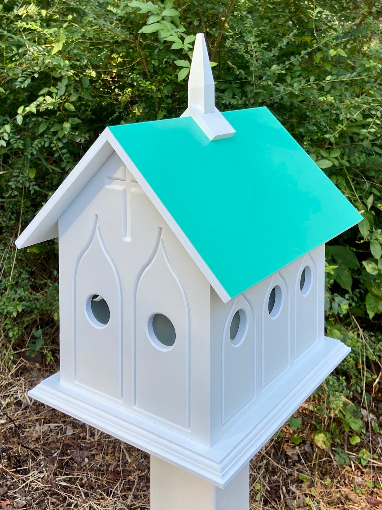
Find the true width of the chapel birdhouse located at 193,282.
37.3 cm.
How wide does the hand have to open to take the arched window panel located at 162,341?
6.3 cm.
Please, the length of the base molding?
39.0 cm.
